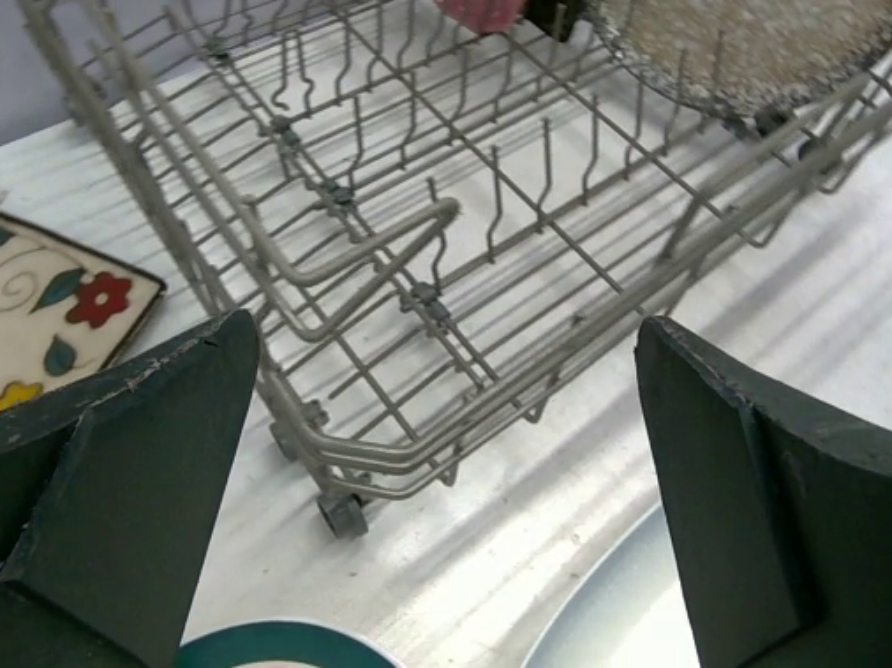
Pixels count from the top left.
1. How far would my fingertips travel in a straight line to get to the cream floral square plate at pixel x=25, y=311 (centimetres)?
41.3 cm
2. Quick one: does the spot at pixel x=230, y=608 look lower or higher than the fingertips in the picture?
lower
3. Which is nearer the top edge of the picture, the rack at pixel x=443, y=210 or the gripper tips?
the rack at pixel x=443, y=210
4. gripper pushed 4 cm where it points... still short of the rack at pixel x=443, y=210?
yes
